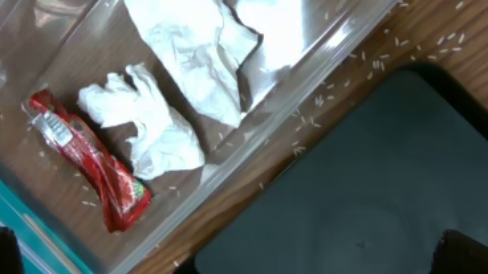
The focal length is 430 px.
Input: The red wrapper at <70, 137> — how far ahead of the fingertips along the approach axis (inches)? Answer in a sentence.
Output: The fingertips would draw level with the red wrapper at <70, 137> after a forward move of 9.7 inches.
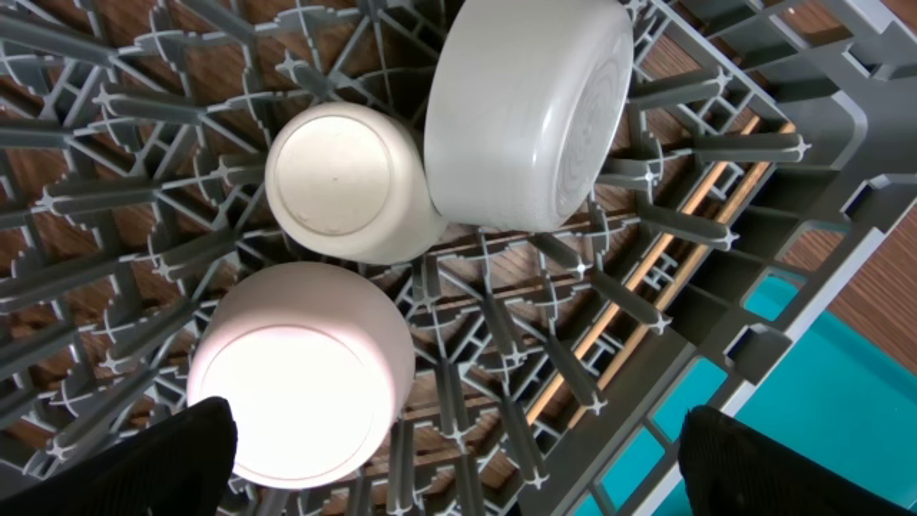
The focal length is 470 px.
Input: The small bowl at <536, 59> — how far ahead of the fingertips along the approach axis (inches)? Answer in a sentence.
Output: The fingertips would draw level with the small bowl at <536, 59> after a forward move of 4.1 inches.
